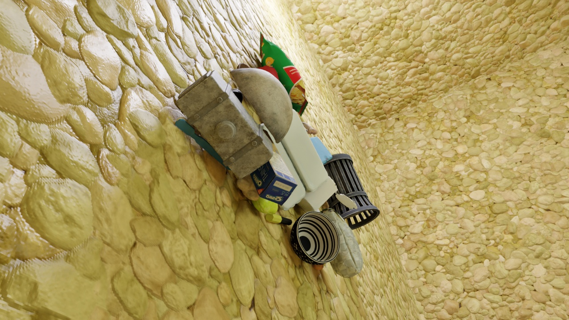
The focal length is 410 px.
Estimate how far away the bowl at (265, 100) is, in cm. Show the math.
Edge pixels: (231, 70), (281, 140)
True span ≈ 18.1 cm
Span in the image = √((281 − 231)² + (140 − 70)²) = 86 px
Distance = focal length × true span ÷ span in the image = 410 × 18.1 ÷ 86 = 86.3 cm
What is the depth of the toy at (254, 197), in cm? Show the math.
Edge pixels: (238, 177), (273, 213)
True span ≈ 9.9 cm
Span in the image = √((273 − 238)² + (213 − 177)²) = 50 px
Distance = focal length × true span ÷ span in the image = 410 × 9.9 ÷ 50 = 81.2 cm
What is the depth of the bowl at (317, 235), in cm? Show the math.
Edge pixels: (314, 211), (314, 264)
True span ≈ 12.3 cm
Span in the image = 264 − 211 = 53 px
Distance = focal length × true span ÷ span in the image = 410 × 12.3 ÷ 53 = 95.2 cm
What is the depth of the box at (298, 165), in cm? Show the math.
Edge pixels: (292, 110), (317, 210)
True span ≈ 24.6 cm
Span in the image = √((317 − 292)² + (210 − 110)²) = 103 px
Distance = focal length × true span ÷ span in the image = 410 × 24.6 ÷ 103 = 97.9 cm
